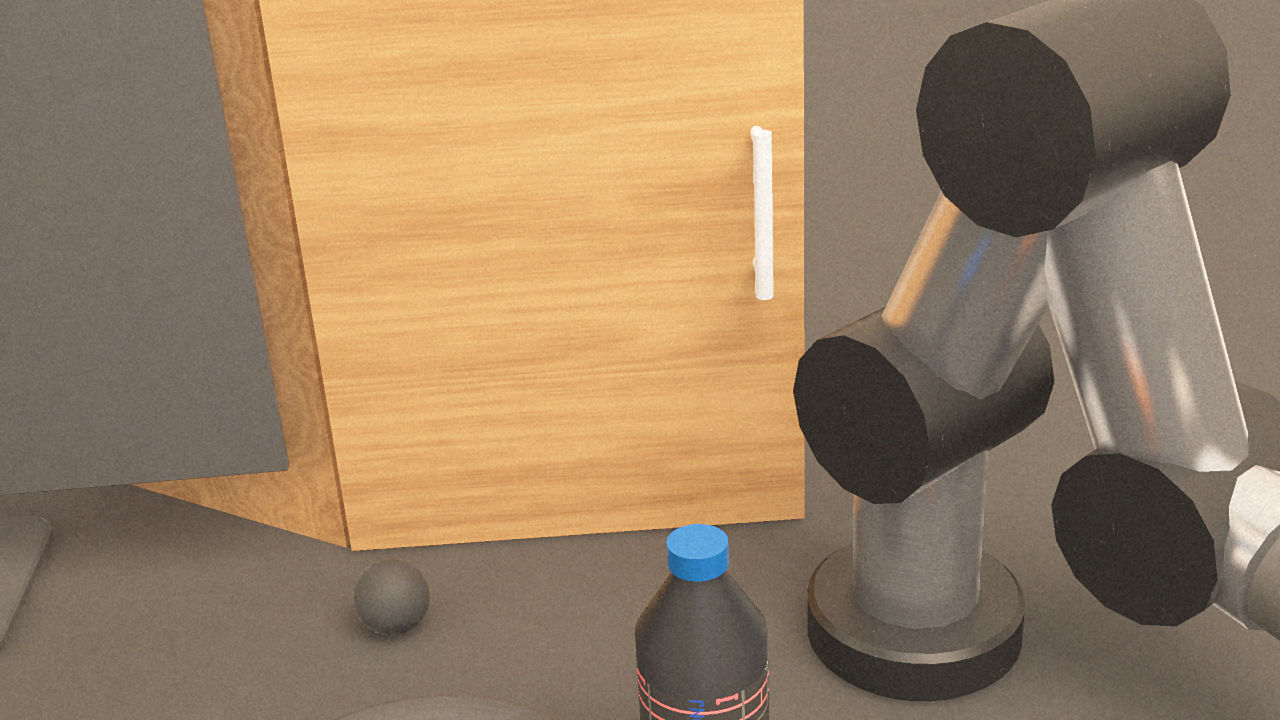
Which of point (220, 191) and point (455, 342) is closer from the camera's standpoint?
point (220, 191)

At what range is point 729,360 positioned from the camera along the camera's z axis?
1.010 meters

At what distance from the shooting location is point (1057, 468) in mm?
1116

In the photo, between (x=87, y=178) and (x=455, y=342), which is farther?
(x=455, y=342)

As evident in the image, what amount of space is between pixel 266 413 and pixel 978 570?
0.457 m

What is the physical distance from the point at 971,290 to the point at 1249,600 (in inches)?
8.21

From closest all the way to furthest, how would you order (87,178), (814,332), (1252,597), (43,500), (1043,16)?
(1043,16) < (1252,597) < (87,178) < (43,500) < (814,332)

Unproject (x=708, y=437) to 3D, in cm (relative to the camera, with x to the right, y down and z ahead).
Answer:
(4.6, 5.2, 103.6)

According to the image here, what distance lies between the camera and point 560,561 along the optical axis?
104.5cm

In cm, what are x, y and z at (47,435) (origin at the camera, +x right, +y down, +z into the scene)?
(-37.9, 4.8, 98.6)

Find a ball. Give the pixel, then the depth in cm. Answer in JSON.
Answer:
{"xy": [391, 596], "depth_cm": 95.5}

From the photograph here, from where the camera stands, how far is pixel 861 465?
2.802 feet

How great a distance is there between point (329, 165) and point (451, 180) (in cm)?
7.4

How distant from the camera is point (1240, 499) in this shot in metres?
0.782

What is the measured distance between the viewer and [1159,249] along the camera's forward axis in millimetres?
729

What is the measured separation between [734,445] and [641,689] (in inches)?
11.44

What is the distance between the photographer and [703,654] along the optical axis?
0.746 metres

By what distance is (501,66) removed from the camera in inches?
35.84
